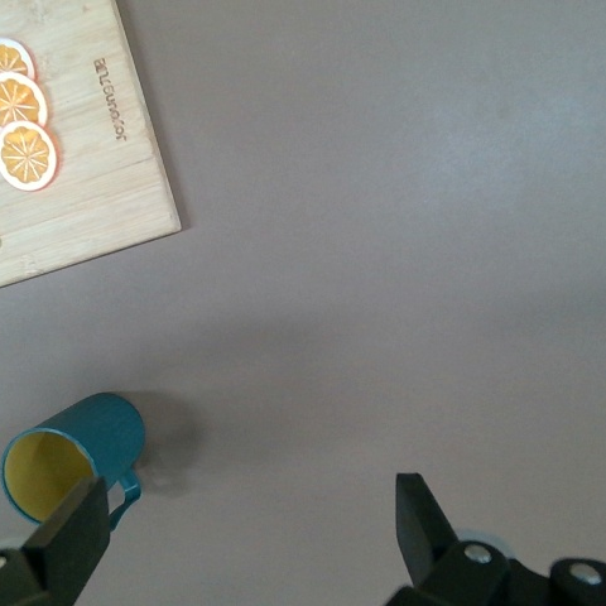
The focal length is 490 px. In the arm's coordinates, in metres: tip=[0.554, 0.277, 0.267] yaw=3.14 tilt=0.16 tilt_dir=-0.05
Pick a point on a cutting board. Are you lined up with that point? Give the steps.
Cutting board: pixel (118, 95)
Going straight down, the gripper lands at: (318, 340)
Offset right in the image ≈ -0.163 m
Offset up in the image ≈ 0.210 m
Image right, in the arm's axes = (cos(yaw), sin(yaw)) = (cos(3.14), sin(3.14)) = (-1.000, 0.002)
Image up, in the arm's axes = (-sin(yaw), cos(yaw)) = (-0.002, -1.000)
Move = offset right * image right + offset up * image up = -0.163 * (-1.000, 0.002) + 0.210 * (-0.002, -1.000) = (0.163, -0.210) m
Goal = tip + move = (0.554, 0.277) + (0.163, -0.210) = (0.717, 0.067) m
Length of the move = sqrt(0.163^2 + (-0.210)^2) = 0.266 m
Lined up (within 0.02 m)? 0.266 >= 0.02, so no
